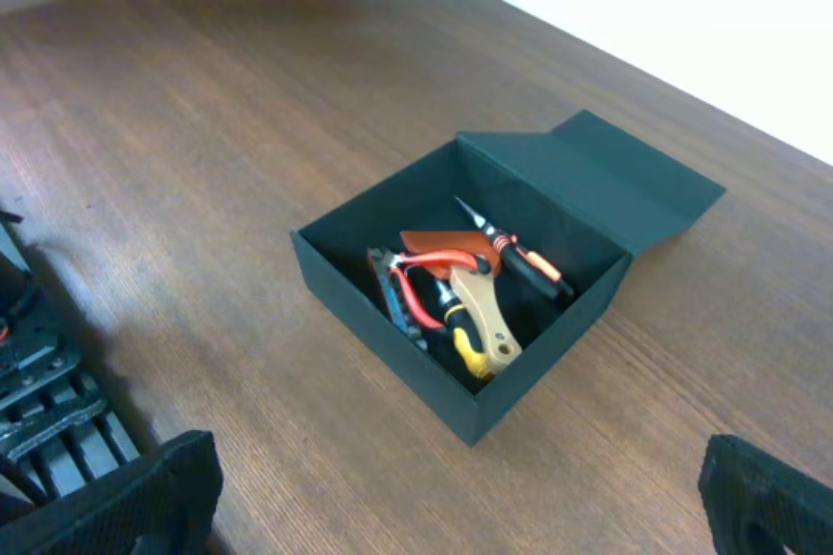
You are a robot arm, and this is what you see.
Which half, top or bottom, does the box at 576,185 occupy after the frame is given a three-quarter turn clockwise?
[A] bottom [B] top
B
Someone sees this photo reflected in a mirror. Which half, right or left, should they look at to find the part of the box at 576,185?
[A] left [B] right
A
